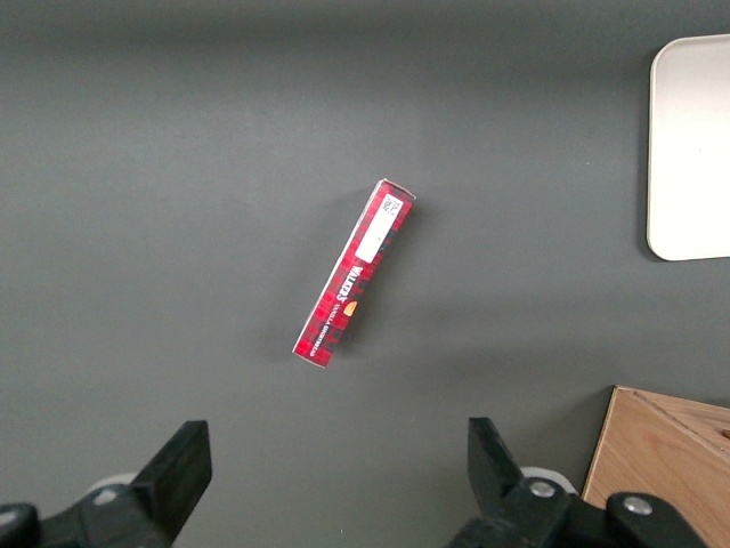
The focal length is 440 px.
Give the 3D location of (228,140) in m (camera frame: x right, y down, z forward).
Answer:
(-0.167, -0.166, 0.527)

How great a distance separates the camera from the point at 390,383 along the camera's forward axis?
0.575 metres

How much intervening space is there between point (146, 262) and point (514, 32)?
0.520 meters

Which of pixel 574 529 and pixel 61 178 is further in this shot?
pixel 61 178

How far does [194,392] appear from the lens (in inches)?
22.57

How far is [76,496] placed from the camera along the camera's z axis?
0.623 meters

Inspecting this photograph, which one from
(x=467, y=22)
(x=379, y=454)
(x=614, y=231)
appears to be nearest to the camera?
(x=467, y=22)

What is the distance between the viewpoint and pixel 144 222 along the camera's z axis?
539 mm

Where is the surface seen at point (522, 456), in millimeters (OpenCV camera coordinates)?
(218, 248, 620)

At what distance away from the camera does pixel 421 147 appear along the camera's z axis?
1.740ft

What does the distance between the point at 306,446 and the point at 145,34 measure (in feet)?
1.771

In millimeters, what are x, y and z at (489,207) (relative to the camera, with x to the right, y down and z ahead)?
(149, -89, 541)

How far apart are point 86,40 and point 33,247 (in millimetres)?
253

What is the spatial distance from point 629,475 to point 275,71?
63.6 cm

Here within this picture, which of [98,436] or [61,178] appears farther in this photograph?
[98,436]

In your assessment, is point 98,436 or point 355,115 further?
point 98,436

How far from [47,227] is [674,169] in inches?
30.40

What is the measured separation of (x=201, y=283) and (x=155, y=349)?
106 millimetres

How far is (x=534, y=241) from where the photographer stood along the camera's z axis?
1.798 ft

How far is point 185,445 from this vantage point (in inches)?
4.83

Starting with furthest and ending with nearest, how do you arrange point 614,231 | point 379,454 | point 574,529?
point 379,454 → point 614,231 → point 574,529

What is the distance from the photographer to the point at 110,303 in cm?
55.3

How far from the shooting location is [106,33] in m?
0.506
